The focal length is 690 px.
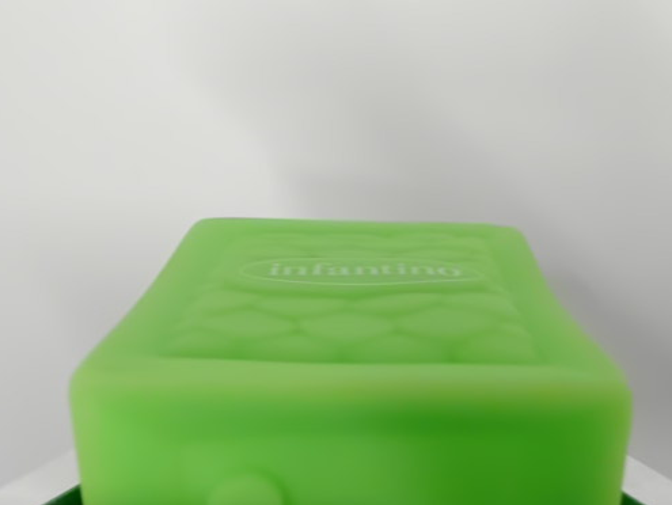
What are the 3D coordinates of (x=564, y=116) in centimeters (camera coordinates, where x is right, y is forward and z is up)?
(5.8, 17.1, 3.4)

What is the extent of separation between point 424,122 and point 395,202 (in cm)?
2.2

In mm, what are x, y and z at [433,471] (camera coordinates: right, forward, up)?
(10, 71, -22)

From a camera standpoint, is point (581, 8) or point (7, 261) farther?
point (7, 261)

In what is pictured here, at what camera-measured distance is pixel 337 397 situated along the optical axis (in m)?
0.07

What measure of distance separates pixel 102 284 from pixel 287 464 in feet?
0.44

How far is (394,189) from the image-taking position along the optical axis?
178 millimetres

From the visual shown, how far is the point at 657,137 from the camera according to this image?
172 mm

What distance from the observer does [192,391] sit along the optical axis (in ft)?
0.23

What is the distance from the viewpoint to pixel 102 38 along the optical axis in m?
0.17

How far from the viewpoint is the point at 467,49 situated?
0.547 ft

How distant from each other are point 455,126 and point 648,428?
4.15 inches

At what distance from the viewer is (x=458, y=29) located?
0.17 meters

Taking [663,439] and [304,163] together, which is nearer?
[304,163]

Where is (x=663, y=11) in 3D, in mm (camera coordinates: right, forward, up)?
(79, 162, 58)

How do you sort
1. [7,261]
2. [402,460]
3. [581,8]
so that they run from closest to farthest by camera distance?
[402,460], [581,8], [7,261]

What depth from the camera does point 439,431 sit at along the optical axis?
0.07m

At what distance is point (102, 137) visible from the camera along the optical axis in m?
0.18

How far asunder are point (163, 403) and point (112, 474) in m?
0.01

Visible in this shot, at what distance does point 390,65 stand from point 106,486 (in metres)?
0.12

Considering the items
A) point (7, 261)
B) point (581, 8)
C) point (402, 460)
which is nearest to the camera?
point (402, 460)

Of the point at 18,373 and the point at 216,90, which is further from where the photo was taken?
the point at 18,373

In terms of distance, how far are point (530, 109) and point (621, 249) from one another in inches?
1.80
